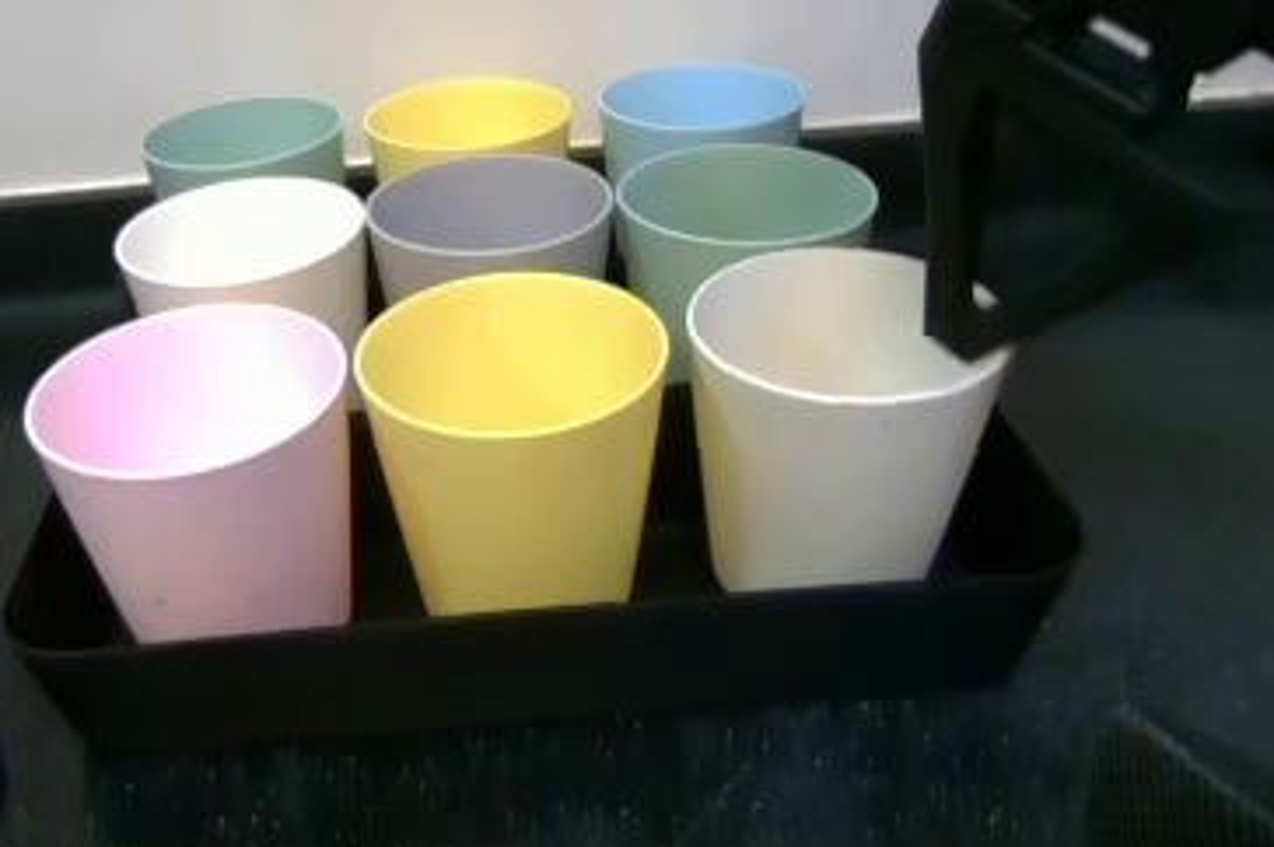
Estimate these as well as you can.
1. Please estimate how far the yellow cup @ <516, 358> lies from the black tray @ <680, 649>. Answer in m. Round it. Leave out the unit.
0.09
2. What gripper opening do I need for the pink cup @ <190, 411> (m)? Round it. Leave out the unit.
0.06
3. Is the yellow cup @ <516, 358> more than 0.03 metres wide, edge to edge? Answer yes or no.
yes
